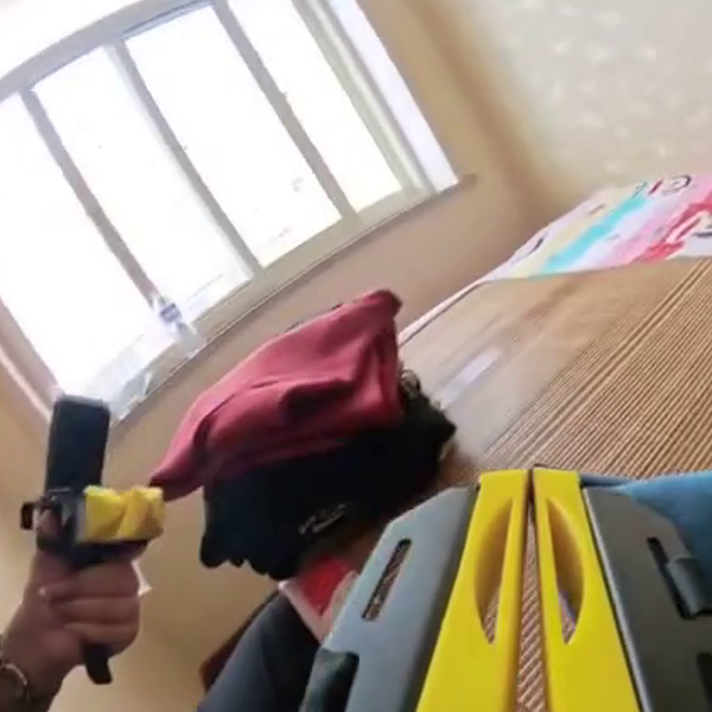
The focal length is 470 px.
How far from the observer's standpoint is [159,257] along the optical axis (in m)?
2.126

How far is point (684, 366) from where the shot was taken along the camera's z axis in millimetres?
627

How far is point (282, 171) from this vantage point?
230.2cm

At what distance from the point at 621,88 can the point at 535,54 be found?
0.461 m

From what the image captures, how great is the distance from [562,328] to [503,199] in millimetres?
1605

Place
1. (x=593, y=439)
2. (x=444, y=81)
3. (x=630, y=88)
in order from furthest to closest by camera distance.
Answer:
(x=444, y=81)
(x=630, y=88)
(x=593, y=439)

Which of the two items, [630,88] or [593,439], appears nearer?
[593,439]

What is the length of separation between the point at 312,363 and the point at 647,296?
2.317ft

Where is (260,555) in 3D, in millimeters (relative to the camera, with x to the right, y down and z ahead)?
(-169, 310, 740)

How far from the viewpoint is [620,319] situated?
88.1 cm

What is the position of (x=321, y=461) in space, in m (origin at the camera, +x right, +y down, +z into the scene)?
(-0.054, 0.151, 0.700)

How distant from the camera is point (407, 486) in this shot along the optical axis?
2.490ft

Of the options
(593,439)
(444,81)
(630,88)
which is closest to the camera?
(593,439)

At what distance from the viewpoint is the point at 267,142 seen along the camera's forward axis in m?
2.278

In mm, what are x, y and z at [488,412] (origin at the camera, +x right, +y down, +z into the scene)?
(246, 102, 869)

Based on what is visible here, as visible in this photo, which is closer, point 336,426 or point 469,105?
point 336,426

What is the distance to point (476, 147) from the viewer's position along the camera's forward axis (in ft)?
7.773

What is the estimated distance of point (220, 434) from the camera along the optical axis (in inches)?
26.77

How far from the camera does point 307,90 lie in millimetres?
2324

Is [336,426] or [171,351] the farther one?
[171,351]

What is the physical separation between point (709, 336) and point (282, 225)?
77.39 inches

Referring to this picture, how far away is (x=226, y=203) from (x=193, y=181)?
18.9 centimetres

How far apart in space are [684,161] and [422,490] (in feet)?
5.965
